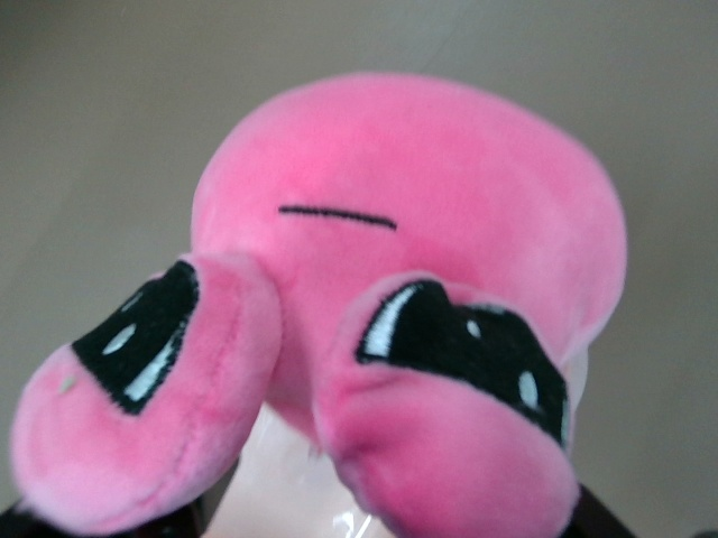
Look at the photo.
From the camera, how far is the point at (x=341, y=419)? Reply in plain English. I'd say 9.8 centimeters.
How far into the scene is the toy at pixel (x=415, y=281), counting from the camera? Reply in plain English. 11.9 centimeters from the camera.
Which is nearest the camera out of the point at (x=36, y=28) and the point at (x=337, y=349)? Reply in plain English. That's the point at (x=337, y=349).
What is the depth value of the point at (x=305, y=74)? Reply in plain English. Its depth is about 41.9 centimeters.
please estimate depth for the point at (x=589, y=381)
Reply in plain English. I'd say 38.7 centimeters.
What depth does the camera see the point at (x=507, y=354) at? Reply in plain English. Maybe 10.8 centimeters.
Distance of the point at (x=208, y=272) from the lens? Reply in plain English. It's 12.0 centimeters away.
